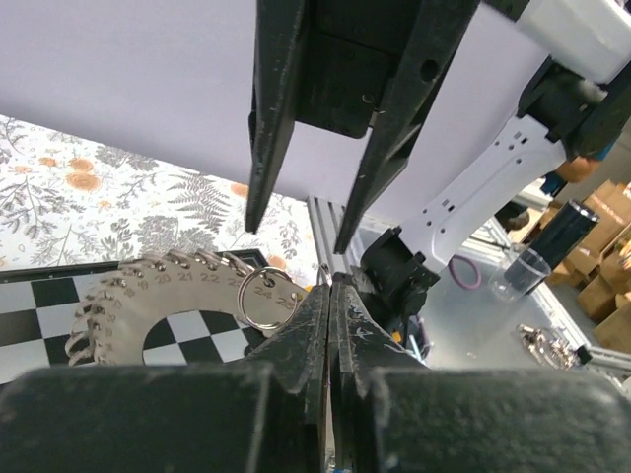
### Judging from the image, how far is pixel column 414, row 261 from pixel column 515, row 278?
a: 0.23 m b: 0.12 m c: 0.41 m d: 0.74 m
c

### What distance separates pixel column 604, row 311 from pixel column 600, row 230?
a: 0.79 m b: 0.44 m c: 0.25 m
a

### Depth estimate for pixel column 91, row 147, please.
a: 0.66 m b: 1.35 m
a

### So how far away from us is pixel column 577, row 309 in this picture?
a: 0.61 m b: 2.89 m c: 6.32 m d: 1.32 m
b

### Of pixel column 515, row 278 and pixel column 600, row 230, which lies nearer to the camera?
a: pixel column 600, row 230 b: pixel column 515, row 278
b

